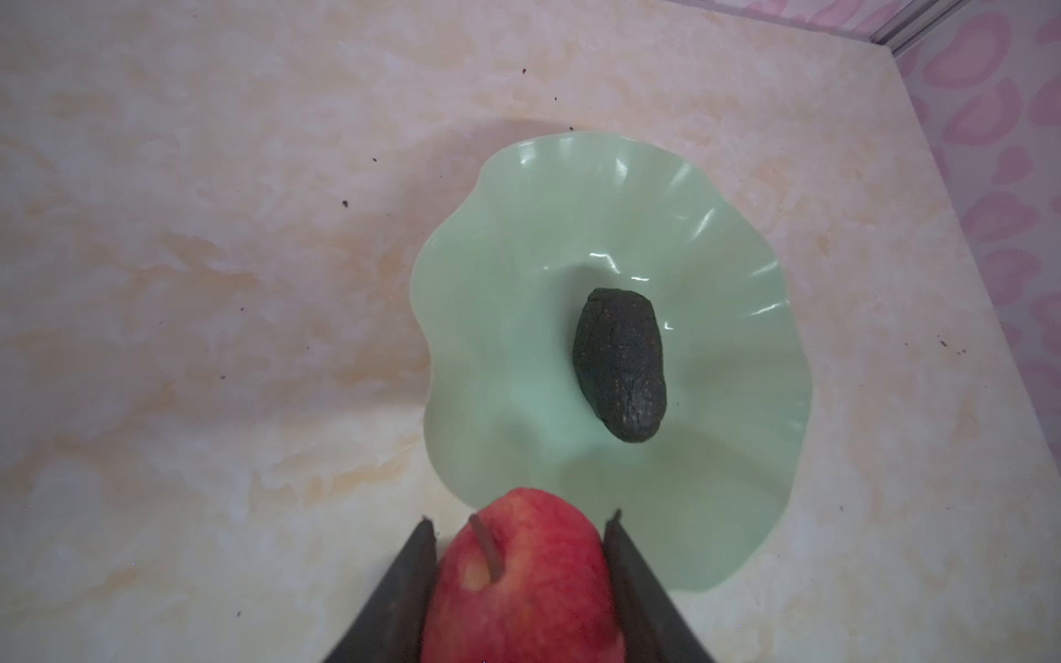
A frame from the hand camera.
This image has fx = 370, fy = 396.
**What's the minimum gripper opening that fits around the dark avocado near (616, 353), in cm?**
approximately 5.0 centimeters

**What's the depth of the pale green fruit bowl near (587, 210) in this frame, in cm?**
approximately 23.2 centimeters

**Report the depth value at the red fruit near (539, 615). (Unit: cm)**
approximately 7.2 centimeters

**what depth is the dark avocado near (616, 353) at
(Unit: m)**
approximately 0.205 meters

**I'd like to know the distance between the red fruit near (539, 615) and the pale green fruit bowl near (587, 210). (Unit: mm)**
approximately 205 millimeters

